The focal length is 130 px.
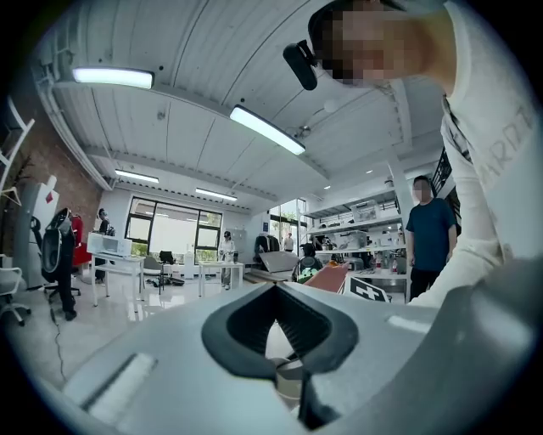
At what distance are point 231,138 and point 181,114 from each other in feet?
3.019

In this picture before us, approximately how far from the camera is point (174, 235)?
13.167ft

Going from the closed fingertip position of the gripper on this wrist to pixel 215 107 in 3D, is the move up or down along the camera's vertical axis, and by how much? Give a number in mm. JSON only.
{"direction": "up", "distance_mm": 1516}

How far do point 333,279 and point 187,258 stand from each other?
4313 mm

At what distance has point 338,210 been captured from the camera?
2526 mm

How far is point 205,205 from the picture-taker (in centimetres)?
470.0

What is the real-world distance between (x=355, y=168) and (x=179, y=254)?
19.573 feet

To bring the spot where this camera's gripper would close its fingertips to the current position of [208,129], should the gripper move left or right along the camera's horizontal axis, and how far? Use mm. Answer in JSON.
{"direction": "left", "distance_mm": 1082}

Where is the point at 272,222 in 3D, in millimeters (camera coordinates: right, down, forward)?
(13, 185, 6075)

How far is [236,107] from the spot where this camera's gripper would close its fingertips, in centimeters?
170.9

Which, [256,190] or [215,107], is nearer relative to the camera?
[215,107]

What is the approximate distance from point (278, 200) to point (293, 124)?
9.175 feet

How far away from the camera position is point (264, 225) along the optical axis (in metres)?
5.830

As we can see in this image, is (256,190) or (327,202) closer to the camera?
(256,190)

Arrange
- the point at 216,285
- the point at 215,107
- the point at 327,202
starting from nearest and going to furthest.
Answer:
the point at 215,107 < the point at 216,285 < the point at 327,202

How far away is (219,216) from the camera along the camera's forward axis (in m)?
5.270

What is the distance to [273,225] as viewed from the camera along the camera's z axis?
6079 millimetres

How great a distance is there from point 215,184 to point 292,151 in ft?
7.416

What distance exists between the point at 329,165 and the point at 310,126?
3.985ft

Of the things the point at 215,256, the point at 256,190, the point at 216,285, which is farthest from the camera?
the point at 215,256

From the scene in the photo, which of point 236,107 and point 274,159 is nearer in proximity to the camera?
point 236,107

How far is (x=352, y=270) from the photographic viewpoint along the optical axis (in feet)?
6.349

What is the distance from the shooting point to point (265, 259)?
4.593 meters

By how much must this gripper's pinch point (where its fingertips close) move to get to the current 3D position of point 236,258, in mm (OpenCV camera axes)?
(-745, 770, 2381)

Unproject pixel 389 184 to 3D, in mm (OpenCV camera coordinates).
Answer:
(1790, -512, 1518)

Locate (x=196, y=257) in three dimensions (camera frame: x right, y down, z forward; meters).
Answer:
(-2.936, 1.496, 4.416)

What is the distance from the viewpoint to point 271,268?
4.331 metres
